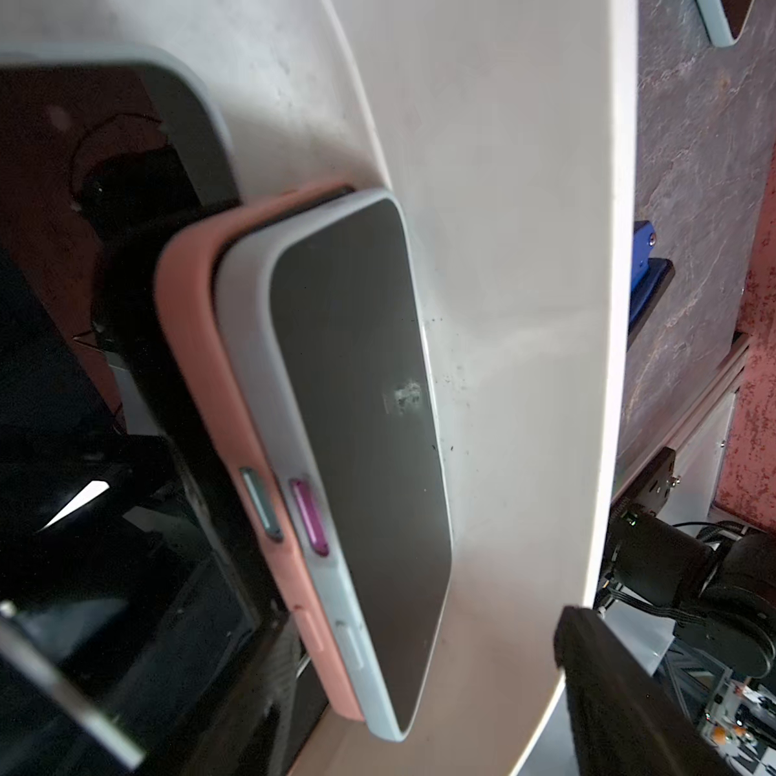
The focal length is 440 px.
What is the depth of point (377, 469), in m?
0.118
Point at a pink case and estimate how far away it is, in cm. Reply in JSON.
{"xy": [191, 254], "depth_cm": 7.5}
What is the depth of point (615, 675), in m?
0.072
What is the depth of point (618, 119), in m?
0.084
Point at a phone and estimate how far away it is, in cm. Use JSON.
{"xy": [316, 300], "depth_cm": 9.0}
